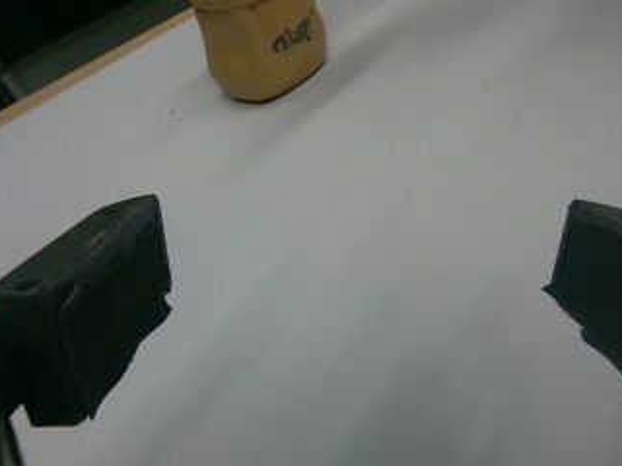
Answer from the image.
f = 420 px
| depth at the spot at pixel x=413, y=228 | 7 inches |
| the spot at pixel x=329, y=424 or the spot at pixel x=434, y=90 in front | The spot at pixel x=329, y=424 |
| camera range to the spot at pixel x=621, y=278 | 3 inches |
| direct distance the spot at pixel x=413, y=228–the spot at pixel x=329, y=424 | 3 inches |
